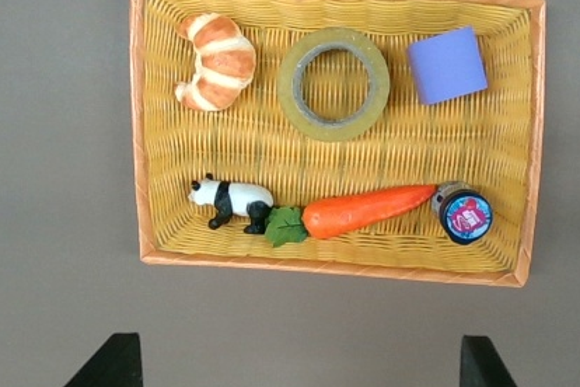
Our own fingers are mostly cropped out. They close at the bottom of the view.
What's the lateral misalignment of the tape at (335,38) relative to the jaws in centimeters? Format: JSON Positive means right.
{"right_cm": 1.0}
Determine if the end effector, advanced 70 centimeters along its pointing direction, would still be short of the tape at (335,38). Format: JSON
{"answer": false}
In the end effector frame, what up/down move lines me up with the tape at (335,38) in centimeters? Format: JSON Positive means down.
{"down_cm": -15.1}
